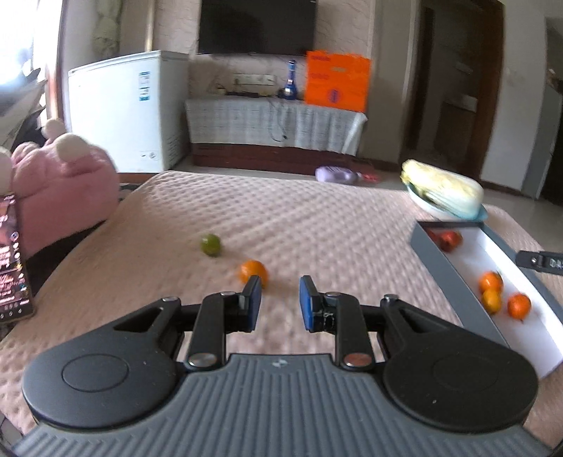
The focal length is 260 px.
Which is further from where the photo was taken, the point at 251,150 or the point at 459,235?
the point at 251,150

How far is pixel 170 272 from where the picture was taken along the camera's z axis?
29.2cm

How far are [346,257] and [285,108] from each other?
148.4 centimetres

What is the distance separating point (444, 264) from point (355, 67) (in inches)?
60.48

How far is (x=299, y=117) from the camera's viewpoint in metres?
1.639

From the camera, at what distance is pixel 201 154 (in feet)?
6.003

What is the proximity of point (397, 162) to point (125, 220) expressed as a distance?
224.6cm

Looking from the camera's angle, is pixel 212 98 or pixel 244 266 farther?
pixel 212 98

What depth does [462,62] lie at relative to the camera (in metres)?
2.419

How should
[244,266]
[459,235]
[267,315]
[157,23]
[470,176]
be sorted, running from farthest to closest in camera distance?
[470,176]
[157,23]
[459,235]
[244,266]
[267,315]

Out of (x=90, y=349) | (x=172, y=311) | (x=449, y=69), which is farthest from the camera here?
(x=449, y=69)

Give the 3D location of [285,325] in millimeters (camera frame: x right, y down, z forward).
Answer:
(4, 104, 247)

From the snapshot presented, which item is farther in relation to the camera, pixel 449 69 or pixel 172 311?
pixel 449 69

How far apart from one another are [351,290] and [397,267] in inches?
3.49

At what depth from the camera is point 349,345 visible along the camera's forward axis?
0.217ft

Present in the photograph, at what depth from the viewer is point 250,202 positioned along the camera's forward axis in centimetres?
46.1

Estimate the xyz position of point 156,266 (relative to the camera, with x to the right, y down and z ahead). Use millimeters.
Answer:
(-156, 57, 297)

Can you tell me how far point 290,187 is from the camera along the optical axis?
52.5 cm

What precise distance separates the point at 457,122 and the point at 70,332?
142.44 inches

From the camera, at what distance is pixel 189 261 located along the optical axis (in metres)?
0.315

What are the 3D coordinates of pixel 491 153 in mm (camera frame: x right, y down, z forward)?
(2159, -684, 1989)

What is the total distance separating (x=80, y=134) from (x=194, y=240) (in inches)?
74.71

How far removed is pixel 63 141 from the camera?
0.835ft
